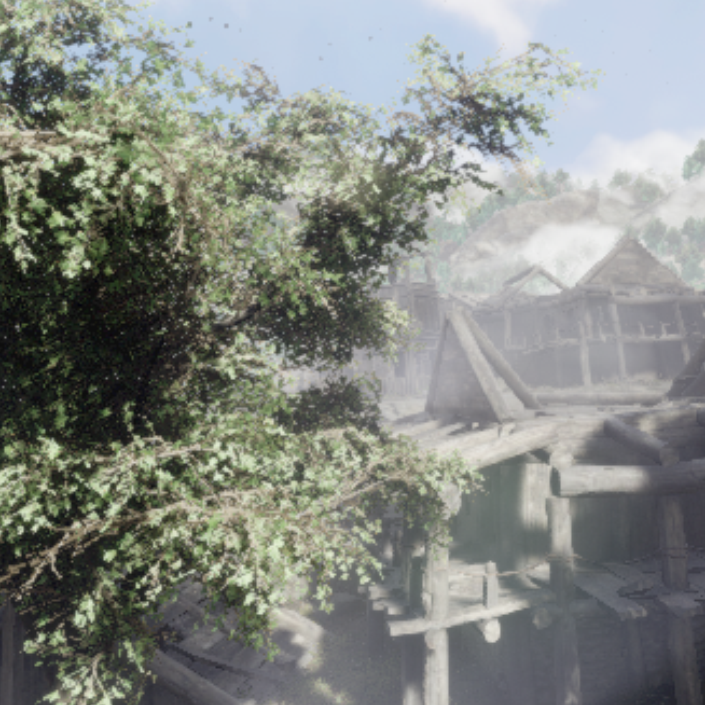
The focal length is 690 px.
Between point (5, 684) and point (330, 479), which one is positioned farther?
point (5, 684)

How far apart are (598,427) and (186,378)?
11258 millimetres

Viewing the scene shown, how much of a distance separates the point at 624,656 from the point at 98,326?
13.5 m

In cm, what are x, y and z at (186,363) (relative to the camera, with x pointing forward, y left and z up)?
(726, 168, -7)

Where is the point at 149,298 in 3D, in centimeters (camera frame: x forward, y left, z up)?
(634, 181, 52)

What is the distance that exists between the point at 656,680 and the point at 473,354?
26.8 feet

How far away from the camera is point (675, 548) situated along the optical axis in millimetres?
13250

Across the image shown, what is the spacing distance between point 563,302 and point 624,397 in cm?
1762

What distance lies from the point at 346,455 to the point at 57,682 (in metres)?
4.55

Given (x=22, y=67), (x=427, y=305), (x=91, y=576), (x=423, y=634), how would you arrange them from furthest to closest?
(x=427, y=305) > (x=423, y=634) > (x=91, y=576) > (x=22, y=67)

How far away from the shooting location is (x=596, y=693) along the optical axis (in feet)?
49.3

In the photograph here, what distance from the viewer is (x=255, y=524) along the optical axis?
19.9ft

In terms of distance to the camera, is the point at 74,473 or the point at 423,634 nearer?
the point at 74,473

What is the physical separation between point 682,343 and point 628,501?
2538 centimetres

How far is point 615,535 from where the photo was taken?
607 inches

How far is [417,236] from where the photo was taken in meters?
8.97

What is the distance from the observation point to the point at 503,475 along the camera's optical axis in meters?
15.5

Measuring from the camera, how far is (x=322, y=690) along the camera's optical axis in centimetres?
1770

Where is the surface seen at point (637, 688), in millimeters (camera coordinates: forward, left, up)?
(15092, -5978, -6876)

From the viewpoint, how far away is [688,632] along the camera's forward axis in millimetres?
13151

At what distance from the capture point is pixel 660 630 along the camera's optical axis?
50.5 feet

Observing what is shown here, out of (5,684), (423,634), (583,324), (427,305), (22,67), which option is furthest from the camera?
(427,305)

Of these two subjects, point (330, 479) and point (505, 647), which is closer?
point (330, 479)
